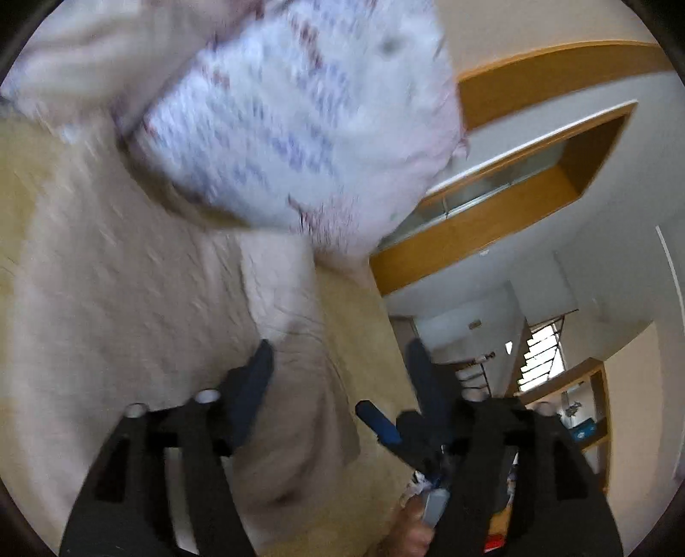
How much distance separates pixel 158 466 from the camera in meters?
0.047

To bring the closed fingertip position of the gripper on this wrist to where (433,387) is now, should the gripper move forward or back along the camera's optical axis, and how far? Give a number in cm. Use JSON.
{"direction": "back", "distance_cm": 4.3}

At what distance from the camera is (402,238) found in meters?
1.743

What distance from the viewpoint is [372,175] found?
0.926 ft

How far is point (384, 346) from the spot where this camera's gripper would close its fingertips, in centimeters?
38.6

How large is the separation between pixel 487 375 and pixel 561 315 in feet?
5.984

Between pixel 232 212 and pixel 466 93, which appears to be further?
pixel 466 93

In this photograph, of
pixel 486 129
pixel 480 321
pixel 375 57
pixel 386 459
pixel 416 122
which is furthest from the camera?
pixel 480 321

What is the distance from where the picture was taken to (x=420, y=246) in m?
1.677

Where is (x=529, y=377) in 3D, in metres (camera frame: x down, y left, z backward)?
(1.945, -3.757, -4.003)

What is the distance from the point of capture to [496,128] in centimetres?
49.0

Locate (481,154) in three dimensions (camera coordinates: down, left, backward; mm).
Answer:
(-345, -387, -591)

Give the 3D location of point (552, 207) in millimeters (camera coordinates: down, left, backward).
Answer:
(-488, -1413, -1294)

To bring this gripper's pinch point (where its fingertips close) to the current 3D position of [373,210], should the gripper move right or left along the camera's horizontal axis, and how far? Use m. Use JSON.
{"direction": "right", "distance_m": 0.042}

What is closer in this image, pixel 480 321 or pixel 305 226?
pixel 305 226

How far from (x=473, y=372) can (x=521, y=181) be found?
3.585 m

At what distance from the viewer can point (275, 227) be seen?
0.902 ft

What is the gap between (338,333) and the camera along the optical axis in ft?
1.180

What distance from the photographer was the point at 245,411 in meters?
0.077

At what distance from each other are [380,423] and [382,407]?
0.546 feet

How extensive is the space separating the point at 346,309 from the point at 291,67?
344 millimetres

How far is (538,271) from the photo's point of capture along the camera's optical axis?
356.8 cm

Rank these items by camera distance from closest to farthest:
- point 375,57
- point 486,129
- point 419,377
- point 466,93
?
point 419,377, point 375,57, point 466,93, point 486,129

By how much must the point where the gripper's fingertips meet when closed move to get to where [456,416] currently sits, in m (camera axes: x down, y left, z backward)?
(0.011, -0.039, 0.057)

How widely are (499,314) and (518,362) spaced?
1140 mm

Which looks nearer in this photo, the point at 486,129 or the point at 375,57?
the point at 375,57

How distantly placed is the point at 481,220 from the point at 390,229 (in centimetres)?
143.9
